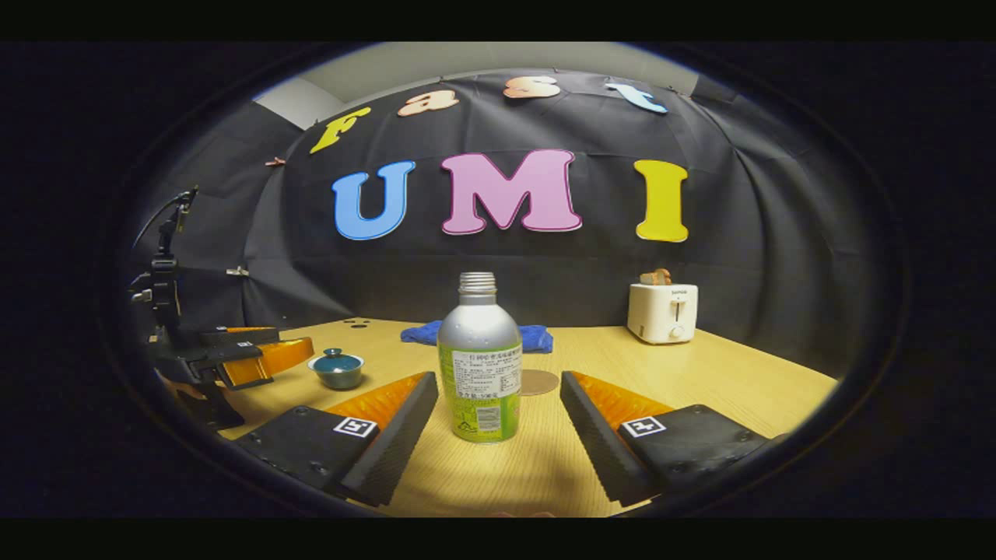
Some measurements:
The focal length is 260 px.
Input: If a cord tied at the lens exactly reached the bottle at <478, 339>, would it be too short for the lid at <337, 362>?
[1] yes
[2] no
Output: 1
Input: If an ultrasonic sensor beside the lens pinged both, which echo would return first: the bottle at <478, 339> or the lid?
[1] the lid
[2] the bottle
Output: 2
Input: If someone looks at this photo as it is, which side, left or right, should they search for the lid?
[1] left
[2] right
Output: 1
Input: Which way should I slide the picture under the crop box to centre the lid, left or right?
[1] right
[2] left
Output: 1
